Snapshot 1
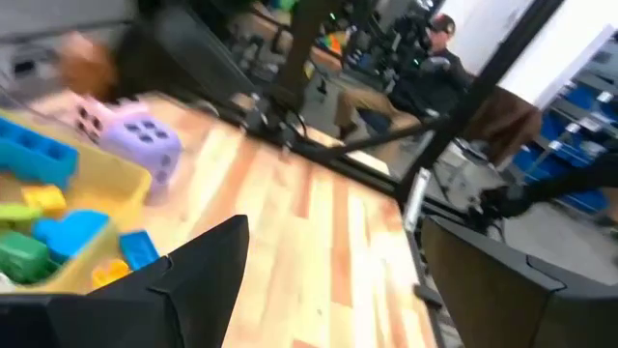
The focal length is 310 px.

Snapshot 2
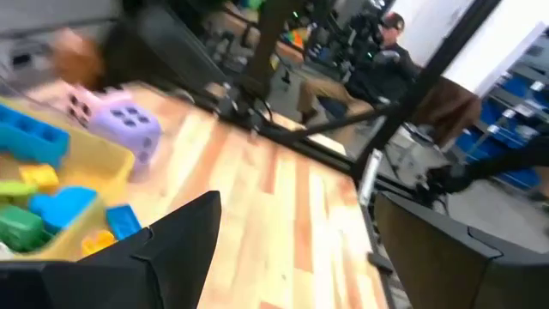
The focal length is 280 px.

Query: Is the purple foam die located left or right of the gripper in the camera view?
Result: Left.
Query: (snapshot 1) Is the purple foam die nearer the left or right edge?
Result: Left.
